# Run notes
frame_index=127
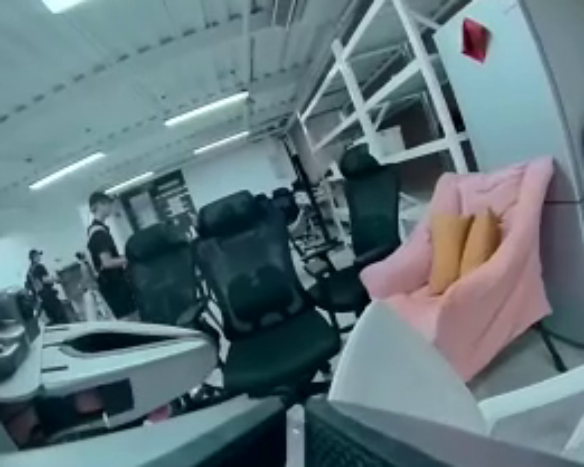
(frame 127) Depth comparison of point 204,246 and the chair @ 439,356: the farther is point 204,246.
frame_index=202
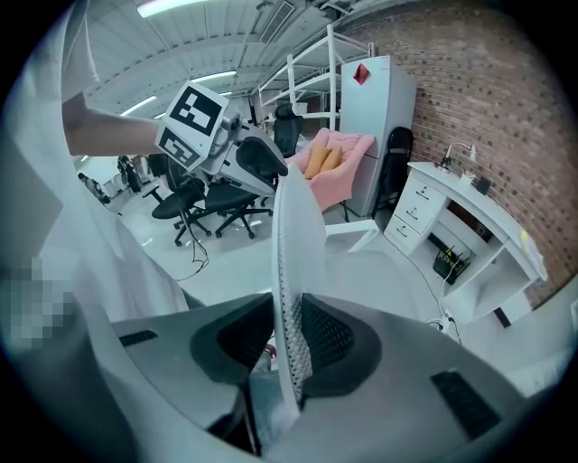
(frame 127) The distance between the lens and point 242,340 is 161 centimeters.
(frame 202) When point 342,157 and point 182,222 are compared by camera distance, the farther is point 182,222.
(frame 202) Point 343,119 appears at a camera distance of 109 centimeters.
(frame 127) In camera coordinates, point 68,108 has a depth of 328 centimeters.
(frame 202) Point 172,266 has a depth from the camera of 112 centimeters.
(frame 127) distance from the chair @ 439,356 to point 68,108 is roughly 422 centimeters
